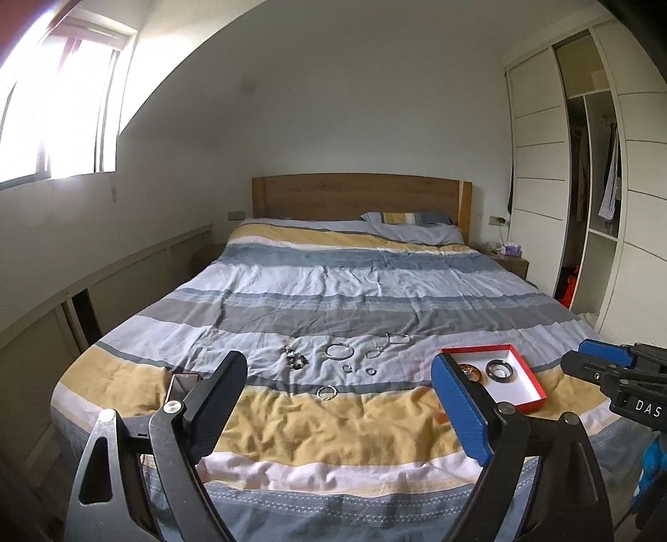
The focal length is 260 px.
- Depth-wise, the clasp at pixel <386, 345> or the wooden headboard at pixel <358, 193>: which comes first?
- The clasp.
- Now determine: the red-rimmed white box at pixel <523, 390> or the spot at <259, 189>, which is farther from the camera?
- The spot at <259, 189>.
- camera to the red case at pixel <176, 385> distance pls
Answer in inches.
- Around 17.7 inches.
- How much more remote from the camera is the spot at <418, 136> than the spot at <347, 456>, in inches?
- Around 58.6 inches.
- Camera-to-spot at <366, 139> range, in inches?
- Around 73.3 inches.
- What's the distance from my viewpoint to the spot at <548, 378>, in inches?
- Around 17.5 inches.
- Along the viewing direction, how far away is the spot at <418, 449>, in inches?
- Around 13.2 inches.
- How far into the scene is the spot at <513, 397>, counting from the camera, in inches?
- Around 16.7 inches.
